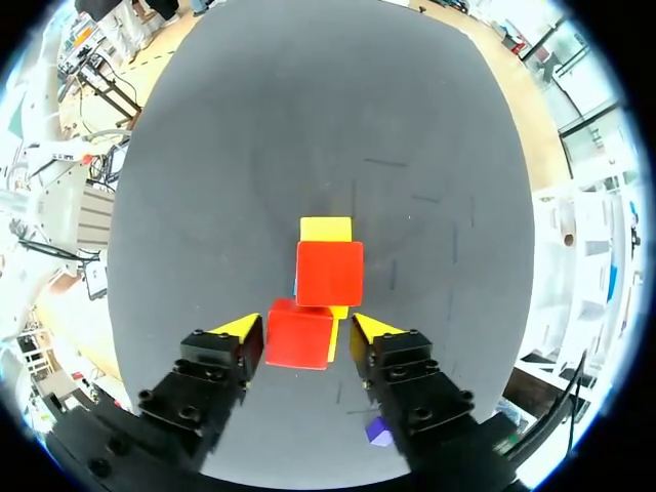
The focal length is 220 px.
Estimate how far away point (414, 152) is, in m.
0.222
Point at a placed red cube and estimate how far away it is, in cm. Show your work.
Position in the image: (329, 267)
Edge pixels: (296, 273), (363, 273)
Apparent span = 363 - 296 = 67 px
True span: about 2.9 cm
Distance = focal length * true span / apparent span = 220 * 2.9 / 67 = 9.5 cm
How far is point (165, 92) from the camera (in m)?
0.223
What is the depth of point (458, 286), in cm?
21.3
